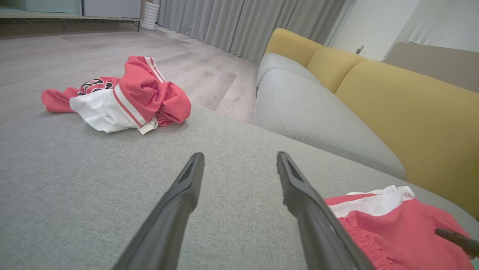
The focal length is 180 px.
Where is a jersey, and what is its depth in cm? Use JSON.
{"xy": [124, 93], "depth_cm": 25.4}
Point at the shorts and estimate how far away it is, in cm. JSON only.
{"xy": [396, 232], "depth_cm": 24.4}
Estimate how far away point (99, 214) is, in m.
0.176
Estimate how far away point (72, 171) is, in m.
0.200
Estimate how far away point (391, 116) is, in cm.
89.1
